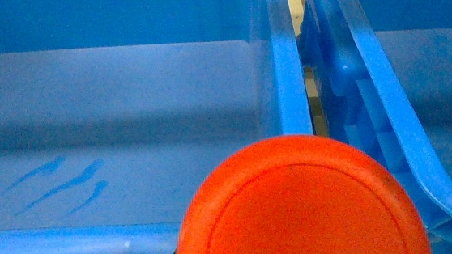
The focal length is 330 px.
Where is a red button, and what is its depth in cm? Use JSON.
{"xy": [304, 225], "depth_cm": 6.9}
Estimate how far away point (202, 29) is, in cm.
41.6
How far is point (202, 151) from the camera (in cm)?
34.4
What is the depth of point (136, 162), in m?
0.339
